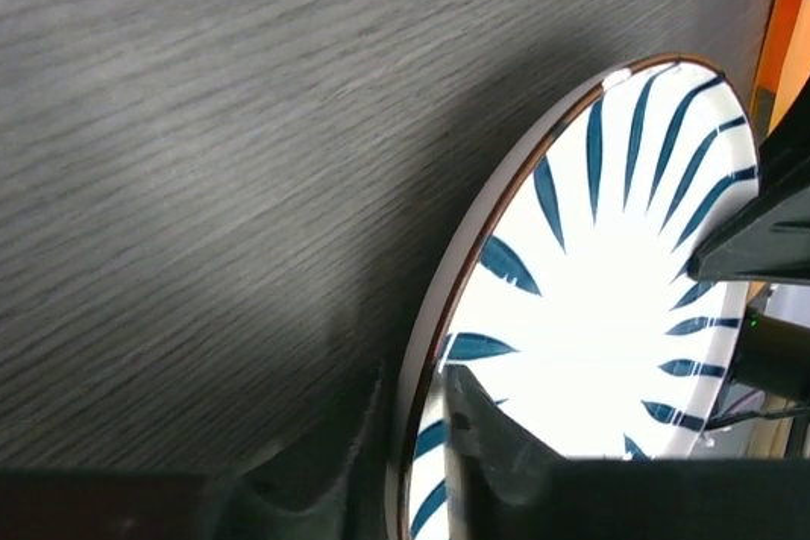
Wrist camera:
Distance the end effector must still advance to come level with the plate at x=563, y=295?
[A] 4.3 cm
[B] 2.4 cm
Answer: A
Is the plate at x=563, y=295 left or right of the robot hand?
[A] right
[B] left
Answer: A
